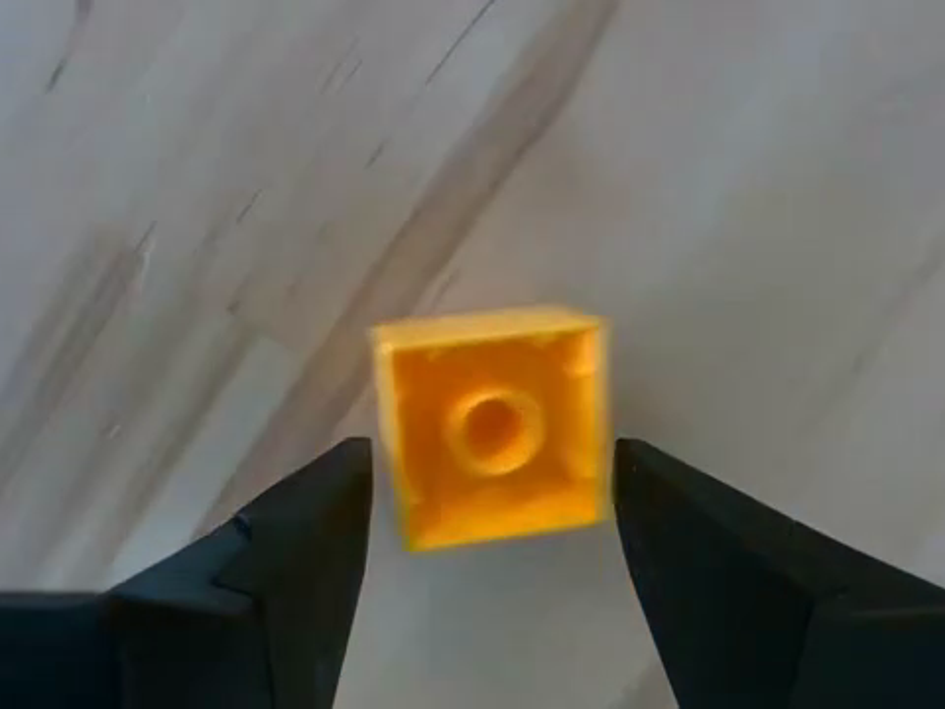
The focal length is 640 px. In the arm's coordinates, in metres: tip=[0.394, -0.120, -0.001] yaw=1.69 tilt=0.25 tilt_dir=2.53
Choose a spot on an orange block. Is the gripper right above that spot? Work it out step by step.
Orange block: pixel (491, 377)
Spot straight below the gripper: (504, 471)
Gap right in the image ≈ -0.004 m
Gap up in the image ≈ 0.018 m
Image right, in the arm's axes = (cos(yaw), sin(yaw)) = (cos(1.69), sin(1.69)) = (-0.119, 0.993)
Image up, in the arm's axes = (-sin(yaw), cos(yaw)) = (-0.993, -0.119)
Move = gap right · image right + gap up · image up = -0.004 · (-0.119, 0.993) + 0.018 · (-0.993, -0.119) = (-0.017, -0.006) m
Goal = tip + move = (0.394, -0.120) + (-0.017, -0.006) = (0.377, -0.126) m
Distance to move = √((-0.017)² + (-0.006)²) = 0.018 m
Lined up (within 0.02 m)? 0.018 < 0.02, so yes
